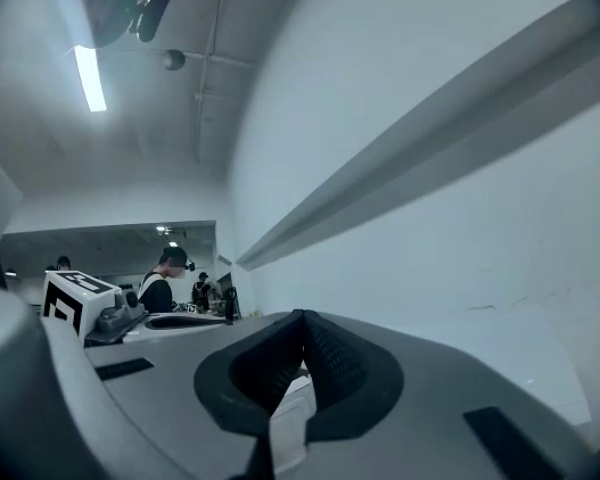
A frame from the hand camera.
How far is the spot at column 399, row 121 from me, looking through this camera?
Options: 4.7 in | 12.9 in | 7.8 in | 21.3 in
12.9 in
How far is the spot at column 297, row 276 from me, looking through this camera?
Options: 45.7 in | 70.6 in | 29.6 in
45.7 in
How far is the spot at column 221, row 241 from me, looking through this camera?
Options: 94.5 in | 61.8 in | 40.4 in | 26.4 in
94.5 in
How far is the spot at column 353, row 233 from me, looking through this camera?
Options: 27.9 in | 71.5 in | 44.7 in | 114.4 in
27.9 in
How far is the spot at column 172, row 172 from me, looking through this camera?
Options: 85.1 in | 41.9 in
85.1 in
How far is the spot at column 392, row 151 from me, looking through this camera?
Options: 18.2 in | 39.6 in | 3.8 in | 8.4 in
18.2 in
